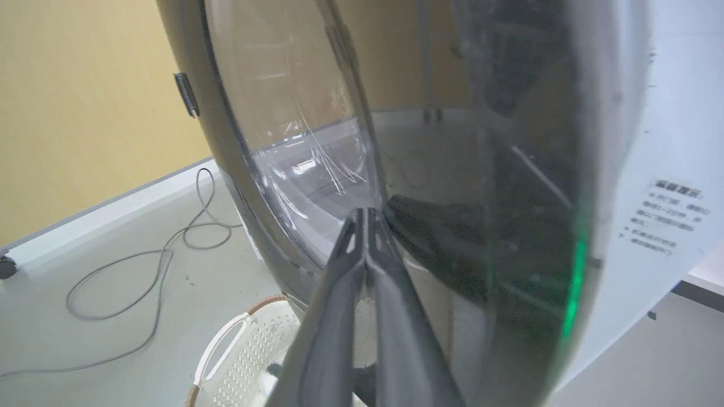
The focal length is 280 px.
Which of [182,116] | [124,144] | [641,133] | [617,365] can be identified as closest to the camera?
[641,133]

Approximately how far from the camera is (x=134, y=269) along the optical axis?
0.74m

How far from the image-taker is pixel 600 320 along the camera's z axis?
0.21 meters

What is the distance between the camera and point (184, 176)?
1029mm

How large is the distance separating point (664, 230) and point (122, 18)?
1.14m

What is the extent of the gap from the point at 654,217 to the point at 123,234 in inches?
46.32

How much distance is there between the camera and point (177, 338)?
58.8 cm

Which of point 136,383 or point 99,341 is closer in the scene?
point 136,383

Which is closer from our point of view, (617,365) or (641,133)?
(641,133)

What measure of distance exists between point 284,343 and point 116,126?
0.82 m

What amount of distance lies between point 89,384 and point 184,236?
1.378 feet

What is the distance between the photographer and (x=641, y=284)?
18.3 centimetres

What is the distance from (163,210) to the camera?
949mm

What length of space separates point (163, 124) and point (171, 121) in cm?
2.7

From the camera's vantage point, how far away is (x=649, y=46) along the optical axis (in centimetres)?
12.4

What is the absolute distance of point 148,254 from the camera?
2.590 ft

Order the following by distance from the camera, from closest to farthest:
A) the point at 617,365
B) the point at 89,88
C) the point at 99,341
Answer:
the point at 617,365 → the point at 99,341 → the point at 89,88

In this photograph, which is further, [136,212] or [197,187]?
[197,187]

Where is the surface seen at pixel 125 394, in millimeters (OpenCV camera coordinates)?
(-456, 372, 501)

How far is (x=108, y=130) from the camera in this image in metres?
0.79

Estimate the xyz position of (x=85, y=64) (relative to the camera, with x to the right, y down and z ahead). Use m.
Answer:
(-0.740, -0.369, 0.696)

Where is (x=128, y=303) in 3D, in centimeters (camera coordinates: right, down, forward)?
(-57.7, 25.4, 65.9)

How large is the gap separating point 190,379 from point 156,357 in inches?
4.02
